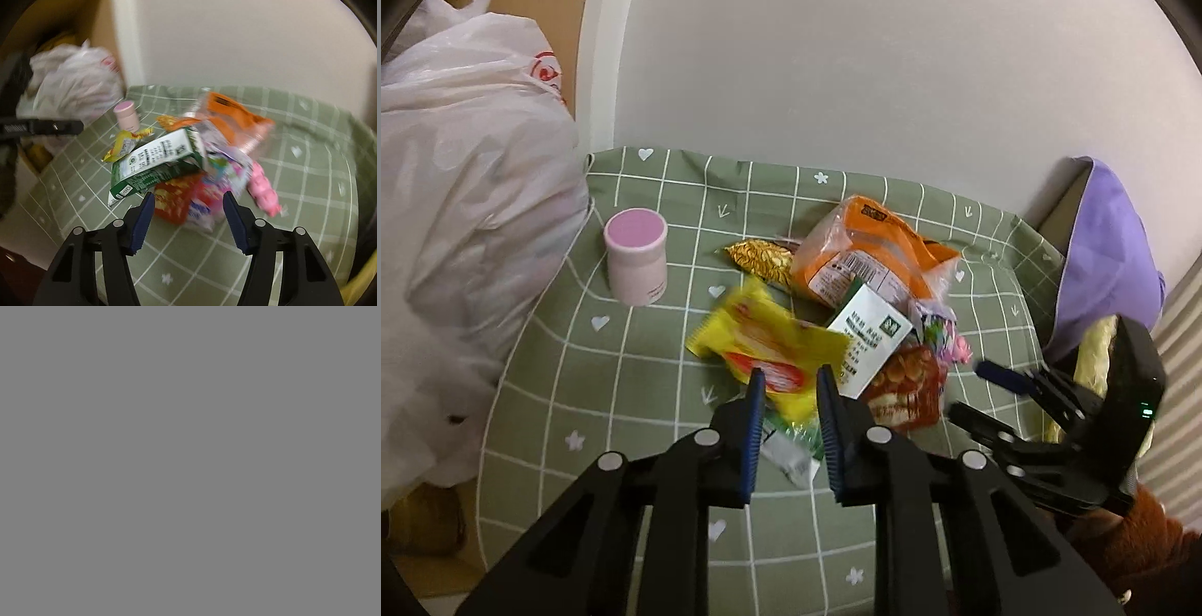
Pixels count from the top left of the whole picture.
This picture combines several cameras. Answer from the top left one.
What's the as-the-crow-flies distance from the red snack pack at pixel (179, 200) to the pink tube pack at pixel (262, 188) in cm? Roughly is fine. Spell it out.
Eleven centimetres
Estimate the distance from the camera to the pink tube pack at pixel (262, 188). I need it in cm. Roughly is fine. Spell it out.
Seventeen centimetres
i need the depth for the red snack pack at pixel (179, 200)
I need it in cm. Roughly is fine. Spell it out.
Sixteen centimetres
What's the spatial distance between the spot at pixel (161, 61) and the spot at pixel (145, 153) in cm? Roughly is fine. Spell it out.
Twenty-seven centimetres
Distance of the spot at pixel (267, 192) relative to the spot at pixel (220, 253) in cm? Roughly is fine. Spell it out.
Ten centimetres
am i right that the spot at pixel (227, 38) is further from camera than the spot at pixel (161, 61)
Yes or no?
No
